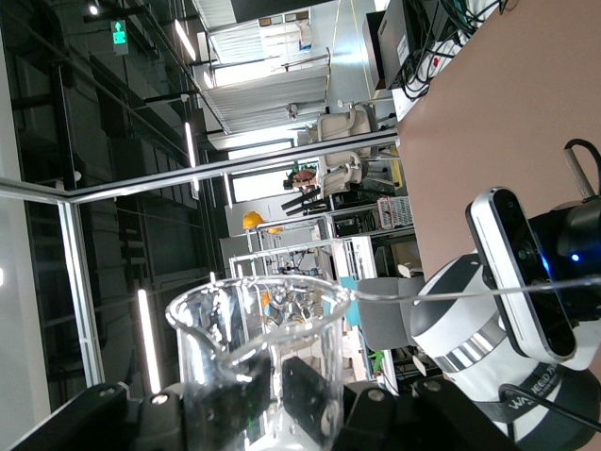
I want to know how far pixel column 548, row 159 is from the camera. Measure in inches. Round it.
22
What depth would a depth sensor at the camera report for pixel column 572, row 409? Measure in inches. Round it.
8
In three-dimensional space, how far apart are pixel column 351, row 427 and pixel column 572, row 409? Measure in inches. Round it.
8
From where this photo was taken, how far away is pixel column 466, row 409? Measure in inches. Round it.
4
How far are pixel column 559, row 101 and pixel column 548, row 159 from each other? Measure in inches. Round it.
3
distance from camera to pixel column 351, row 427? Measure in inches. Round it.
3
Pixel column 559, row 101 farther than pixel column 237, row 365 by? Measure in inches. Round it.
16
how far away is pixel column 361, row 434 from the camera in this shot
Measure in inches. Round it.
3
